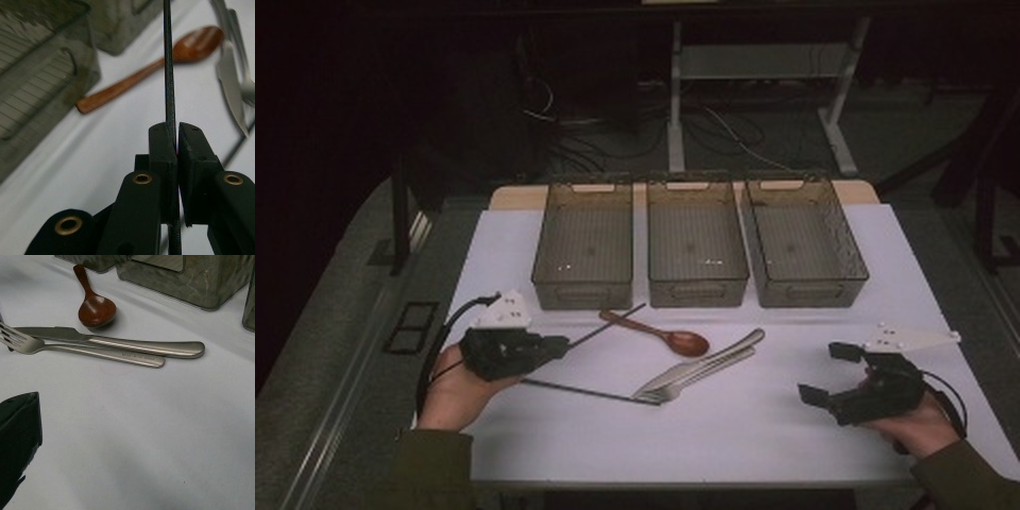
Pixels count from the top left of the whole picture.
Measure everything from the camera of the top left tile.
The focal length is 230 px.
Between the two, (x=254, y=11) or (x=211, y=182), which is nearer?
(x=211, y=182)

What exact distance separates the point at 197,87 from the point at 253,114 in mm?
63

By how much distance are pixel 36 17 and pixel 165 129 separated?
0.676 ft

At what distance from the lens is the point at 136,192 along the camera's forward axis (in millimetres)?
66

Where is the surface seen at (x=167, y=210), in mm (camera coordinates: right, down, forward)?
(14, 29, 80)

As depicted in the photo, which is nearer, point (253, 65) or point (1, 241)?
point (1, 241)

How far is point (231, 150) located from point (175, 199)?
14.1 centimetres

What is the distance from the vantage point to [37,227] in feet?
0.602

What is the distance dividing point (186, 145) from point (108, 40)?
7.90 inches

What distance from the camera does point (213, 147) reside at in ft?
0.665

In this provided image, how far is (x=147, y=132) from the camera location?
21.7cm

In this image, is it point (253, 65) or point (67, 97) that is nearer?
point (67, 97)

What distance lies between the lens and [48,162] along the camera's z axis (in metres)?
0.210

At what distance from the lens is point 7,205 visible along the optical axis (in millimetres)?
194

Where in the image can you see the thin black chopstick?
[168, 64]

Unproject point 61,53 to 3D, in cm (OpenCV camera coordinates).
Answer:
(-5.1, -5.7, 18.6)

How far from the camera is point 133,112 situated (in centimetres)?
22.9

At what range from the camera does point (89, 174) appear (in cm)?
20.1
